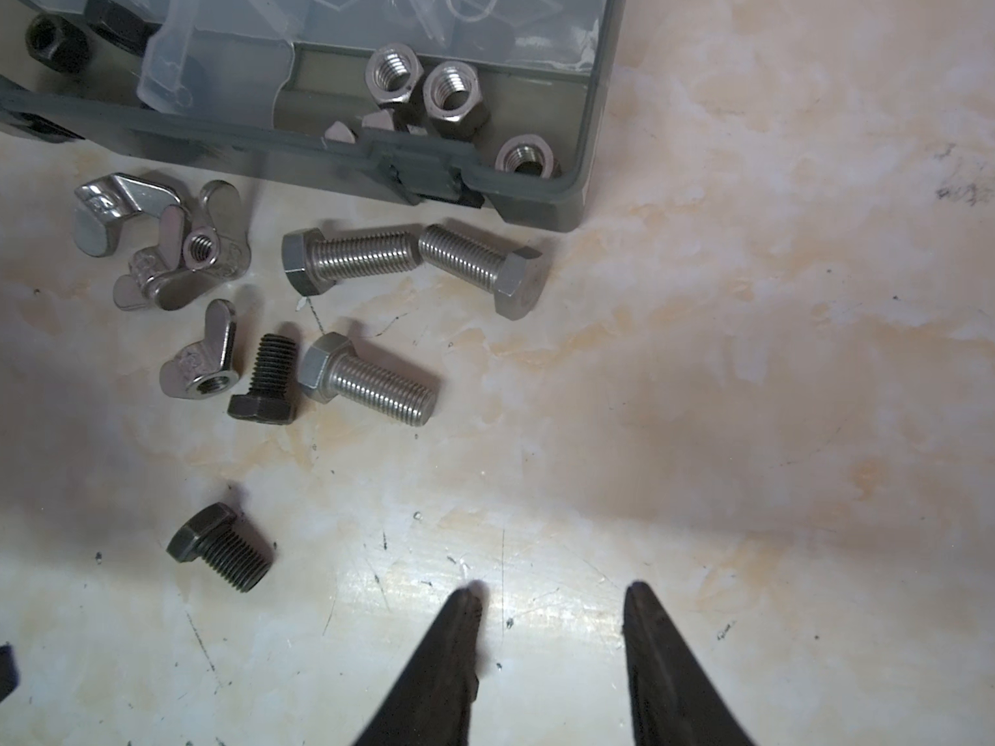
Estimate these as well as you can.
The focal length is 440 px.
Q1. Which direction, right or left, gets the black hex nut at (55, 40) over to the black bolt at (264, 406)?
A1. right

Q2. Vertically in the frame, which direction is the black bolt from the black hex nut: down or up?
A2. down

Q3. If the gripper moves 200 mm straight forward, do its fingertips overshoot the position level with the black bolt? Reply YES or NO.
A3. YES

